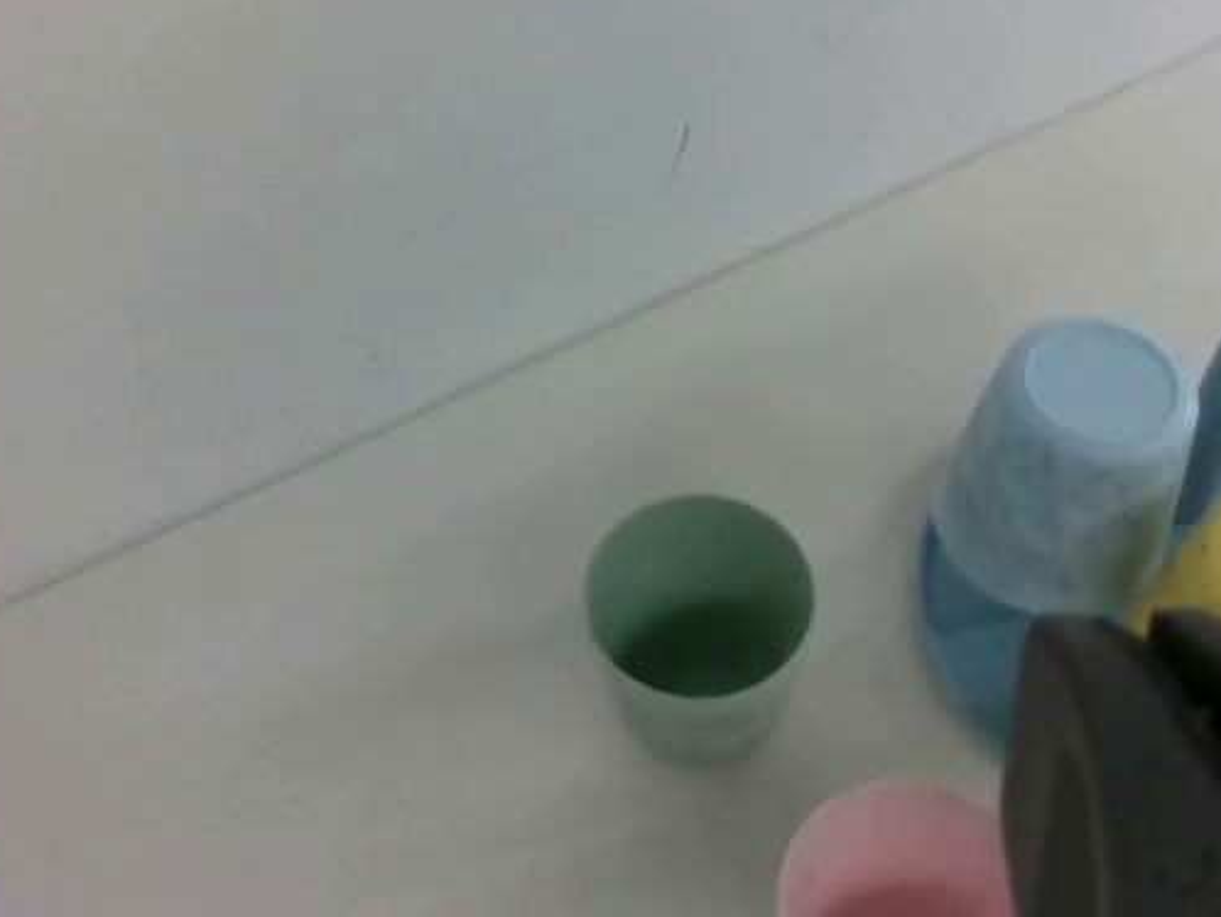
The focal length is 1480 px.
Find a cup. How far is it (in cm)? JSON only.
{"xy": [697, 579], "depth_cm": 55.9}
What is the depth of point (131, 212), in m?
0.517
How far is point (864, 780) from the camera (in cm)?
55.0
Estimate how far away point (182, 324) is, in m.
0.566
